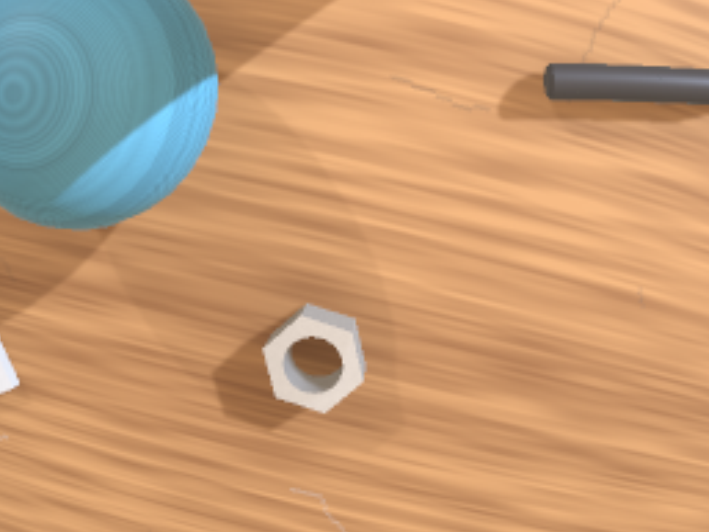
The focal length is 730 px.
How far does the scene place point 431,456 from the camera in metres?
0.138

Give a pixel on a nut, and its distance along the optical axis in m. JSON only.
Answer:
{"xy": [310, 384], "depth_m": 0.132}

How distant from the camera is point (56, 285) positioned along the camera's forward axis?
0.136 m

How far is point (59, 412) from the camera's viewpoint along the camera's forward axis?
142mm

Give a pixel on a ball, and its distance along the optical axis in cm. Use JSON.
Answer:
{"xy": [81, 92], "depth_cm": 8.7}

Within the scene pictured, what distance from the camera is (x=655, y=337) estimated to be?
0.427 feet

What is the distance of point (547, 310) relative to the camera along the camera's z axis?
0.429ft

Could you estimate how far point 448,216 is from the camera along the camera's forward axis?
12.8cm

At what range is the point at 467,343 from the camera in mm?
133

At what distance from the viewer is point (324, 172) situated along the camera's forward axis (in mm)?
128
